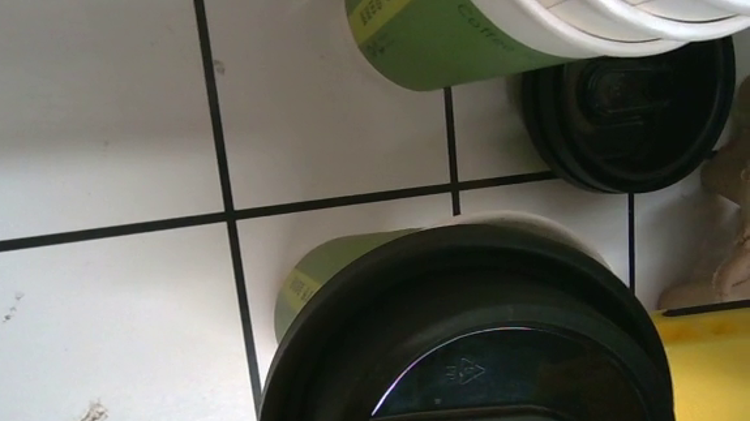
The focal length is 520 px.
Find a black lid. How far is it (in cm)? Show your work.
Location: (633, 123)
Edges: (532, 139), (729, 107)
Size in pixels = √((729 - 532)² + (139 - 107)²) = 200 px
Actual size ≈ 8.6 cm
Distance = focal length · actual size / size in pixels = 520 · 8.6 / 200 = 22.4 cm
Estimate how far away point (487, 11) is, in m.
0.119
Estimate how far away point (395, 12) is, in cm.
15.3
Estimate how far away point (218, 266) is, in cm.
20.5
